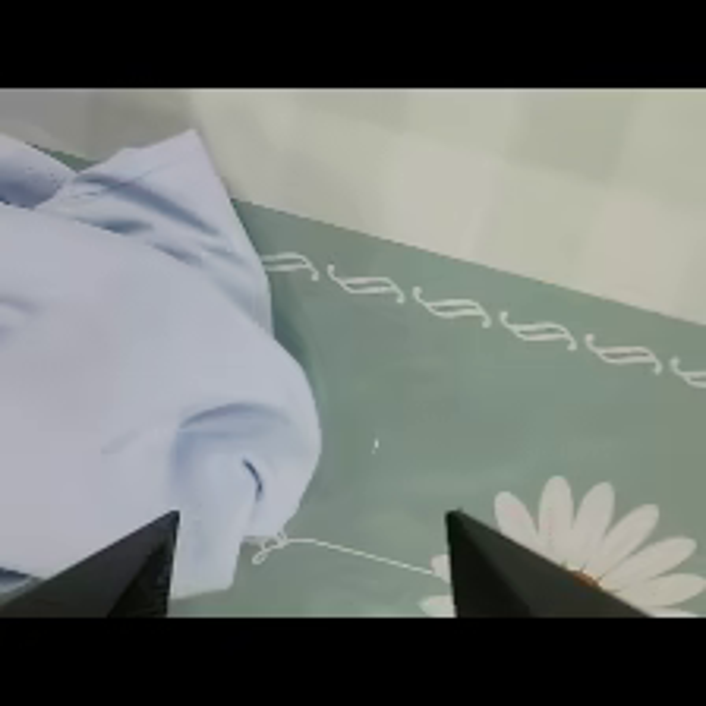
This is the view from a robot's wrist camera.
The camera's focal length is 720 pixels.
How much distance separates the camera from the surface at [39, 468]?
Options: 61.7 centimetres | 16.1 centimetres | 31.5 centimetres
31.5 centimetres
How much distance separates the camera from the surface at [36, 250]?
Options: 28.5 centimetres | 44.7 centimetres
28.5 centimetres
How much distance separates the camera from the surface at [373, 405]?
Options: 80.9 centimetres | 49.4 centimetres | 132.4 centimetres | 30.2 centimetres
30.2 centimetres
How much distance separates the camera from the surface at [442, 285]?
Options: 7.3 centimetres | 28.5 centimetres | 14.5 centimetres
28.5 centimetres
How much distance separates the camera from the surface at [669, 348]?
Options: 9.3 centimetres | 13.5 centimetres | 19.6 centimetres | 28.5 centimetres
28.5 centimetres
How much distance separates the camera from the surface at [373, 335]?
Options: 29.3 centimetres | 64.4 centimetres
29.3 centimetres
